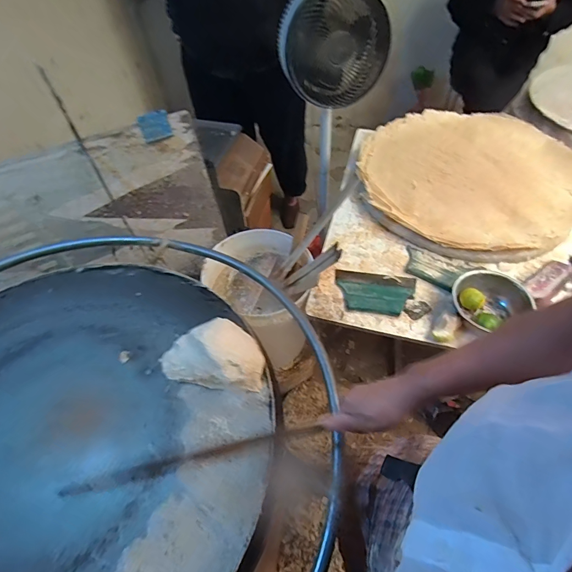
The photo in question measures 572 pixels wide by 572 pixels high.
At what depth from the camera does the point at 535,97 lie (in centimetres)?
177.0

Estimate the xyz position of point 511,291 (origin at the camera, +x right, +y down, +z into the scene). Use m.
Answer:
(0.510, 0.014, 0.806)

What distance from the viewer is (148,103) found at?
146.8cm

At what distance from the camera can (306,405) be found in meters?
1.17

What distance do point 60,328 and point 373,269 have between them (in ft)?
2.22

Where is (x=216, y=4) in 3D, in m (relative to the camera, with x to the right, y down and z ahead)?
(-0.245, -0.998, 1.344)

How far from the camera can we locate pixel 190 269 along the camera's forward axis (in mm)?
1150

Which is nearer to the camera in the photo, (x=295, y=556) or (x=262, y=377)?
(x=262, y=377)

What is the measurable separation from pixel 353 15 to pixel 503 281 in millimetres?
768

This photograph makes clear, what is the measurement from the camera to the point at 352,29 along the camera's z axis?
3.199 ft

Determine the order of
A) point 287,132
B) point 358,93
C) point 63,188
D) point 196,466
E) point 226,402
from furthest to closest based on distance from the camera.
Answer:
point 287,132 > point 358,93 > point 63,188 > point 226,402 > point 196,466

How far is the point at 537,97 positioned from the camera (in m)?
1.77

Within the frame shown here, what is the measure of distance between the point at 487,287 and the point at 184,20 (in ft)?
4.66

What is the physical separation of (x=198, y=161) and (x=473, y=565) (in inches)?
37.28

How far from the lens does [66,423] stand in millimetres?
528

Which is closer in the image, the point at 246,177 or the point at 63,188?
the point at 63,188

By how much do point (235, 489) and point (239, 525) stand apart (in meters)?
0.04

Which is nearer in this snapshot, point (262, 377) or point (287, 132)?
point (262, 377)

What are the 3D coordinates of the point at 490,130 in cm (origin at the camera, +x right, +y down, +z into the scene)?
(66.3, -50.2, 117.5)

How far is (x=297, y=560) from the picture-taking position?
3.621ft

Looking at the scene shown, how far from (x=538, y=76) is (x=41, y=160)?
219.1 cm

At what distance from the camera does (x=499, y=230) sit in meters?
0.93

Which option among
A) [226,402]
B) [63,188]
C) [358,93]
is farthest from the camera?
[358,93]
